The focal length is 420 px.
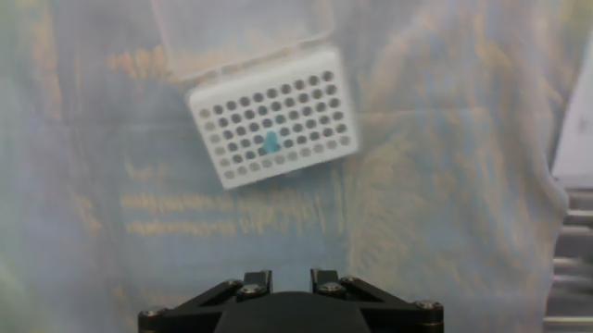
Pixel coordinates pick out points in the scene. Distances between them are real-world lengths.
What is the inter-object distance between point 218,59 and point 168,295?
260mm

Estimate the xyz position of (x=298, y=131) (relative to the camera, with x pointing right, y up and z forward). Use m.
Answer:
(0.000, 0.024, 0.316)

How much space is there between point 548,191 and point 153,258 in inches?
15.33

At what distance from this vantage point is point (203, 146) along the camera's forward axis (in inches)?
14.99

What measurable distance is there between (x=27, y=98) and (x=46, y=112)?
1.9 cm

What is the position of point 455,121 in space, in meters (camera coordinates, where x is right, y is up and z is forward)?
(0.137, 0.036, 0.369)

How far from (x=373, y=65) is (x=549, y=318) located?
0.353 meters

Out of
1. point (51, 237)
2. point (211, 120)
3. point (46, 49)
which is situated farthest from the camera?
point (51, 237)

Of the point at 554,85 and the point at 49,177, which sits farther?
the point at 49,177

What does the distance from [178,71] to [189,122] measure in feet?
0.149

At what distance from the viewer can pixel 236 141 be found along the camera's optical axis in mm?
320

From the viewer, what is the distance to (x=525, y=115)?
1.192ft

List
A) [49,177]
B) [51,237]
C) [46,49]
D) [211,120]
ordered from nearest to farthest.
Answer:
[211,120], [46,49], [49,177], [51,237]

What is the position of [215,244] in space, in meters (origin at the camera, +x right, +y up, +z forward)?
(-0.085, -0.083, 0.424)

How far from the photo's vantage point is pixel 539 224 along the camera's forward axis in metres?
0.411

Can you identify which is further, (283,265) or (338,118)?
(283,265)

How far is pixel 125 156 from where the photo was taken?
0.385 meters

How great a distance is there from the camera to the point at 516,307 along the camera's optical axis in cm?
45.4

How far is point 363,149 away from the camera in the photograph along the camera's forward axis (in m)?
0.382

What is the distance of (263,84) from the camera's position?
30.1cm

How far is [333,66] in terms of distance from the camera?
0.975ft

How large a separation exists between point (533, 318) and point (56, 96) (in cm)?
52.7
